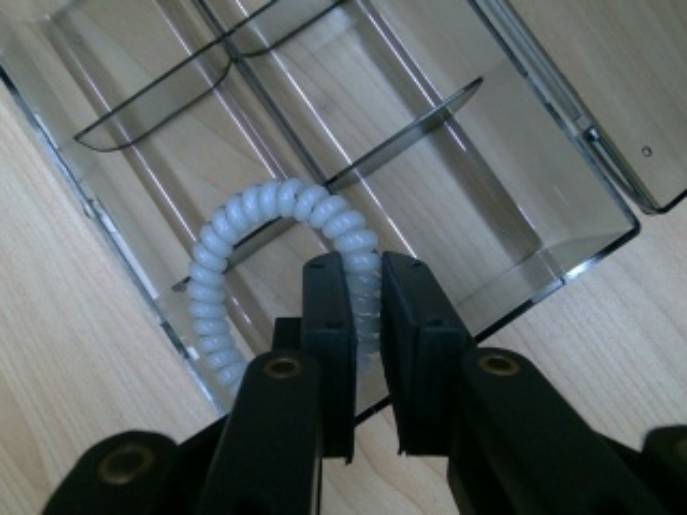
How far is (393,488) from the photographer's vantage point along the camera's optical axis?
0.555 ft

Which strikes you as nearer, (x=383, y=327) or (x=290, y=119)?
(x=383, y=327)

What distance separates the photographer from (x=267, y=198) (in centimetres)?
9.4

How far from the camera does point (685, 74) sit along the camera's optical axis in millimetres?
175

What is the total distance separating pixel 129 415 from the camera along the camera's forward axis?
0.553ft

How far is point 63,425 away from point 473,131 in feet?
0.612

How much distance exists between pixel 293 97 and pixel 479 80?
2.61 inches

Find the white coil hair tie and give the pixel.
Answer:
(222, 239)

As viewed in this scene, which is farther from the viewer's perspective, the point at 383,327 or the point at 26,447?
the point at 26,447

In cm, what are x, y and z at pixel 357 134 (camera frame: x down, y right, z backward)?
(-4.6, 0.5, -17.3)

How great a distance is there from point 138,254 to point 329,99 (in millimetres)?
92

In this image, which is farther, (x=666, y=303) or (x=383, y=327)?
(x=666, y=303)

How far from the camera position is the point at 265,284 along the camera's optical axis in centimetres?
17.1

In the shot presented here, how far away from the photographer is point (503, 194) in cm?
17.2

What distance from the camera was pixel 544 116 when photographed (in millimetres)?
134

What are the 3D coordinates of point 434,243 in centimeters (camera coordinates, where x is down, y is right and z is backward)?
(-0.5, 3.3, -17.2)

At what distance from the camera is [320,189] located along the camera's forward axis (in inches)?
3.79

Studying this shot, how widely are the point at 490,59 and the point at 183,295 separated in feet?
0.425
